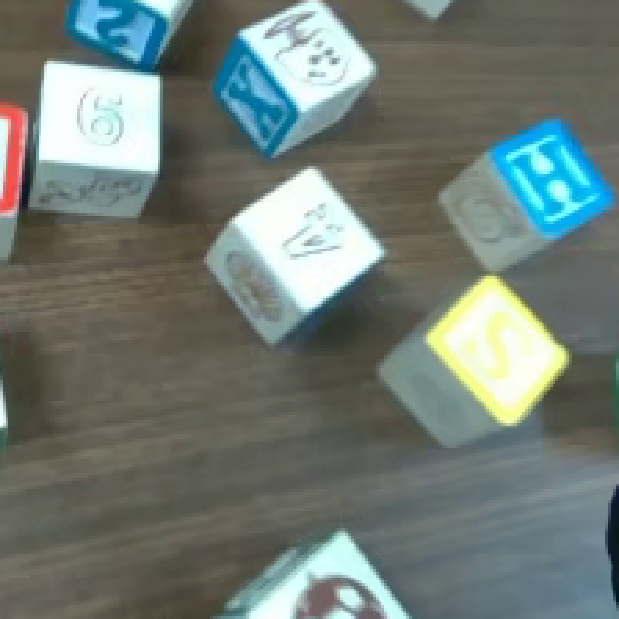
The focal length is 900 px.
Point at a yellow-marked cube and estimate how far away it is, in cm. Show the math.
Location: (468, 371)
Edges: (419, 418), (535, 316)
Apparent span = sqrt((535 - 419)**2 + (418 - 316)**2) = 154 px
True span ~ 4.1 cm
Depth = focal length * true span / apparent span = 900 * 4.1 / 154 = 24.0 cm
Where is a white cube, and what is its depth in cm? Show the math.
Location: (100, 103)
Edges: (90, 215), (106, 69)
Apparent span = sqrt((106 - 90)**2 + (215 - 69)**2) = 147 px
True span ~ 3.9 cm
Depth = focal length * true span / apparent span = 900 * 3.9 / 147 = 23.9 cm
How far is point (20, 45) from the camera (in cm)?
26.6
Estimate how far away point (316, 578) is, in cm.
19.0
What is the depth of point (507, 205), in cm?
25.4
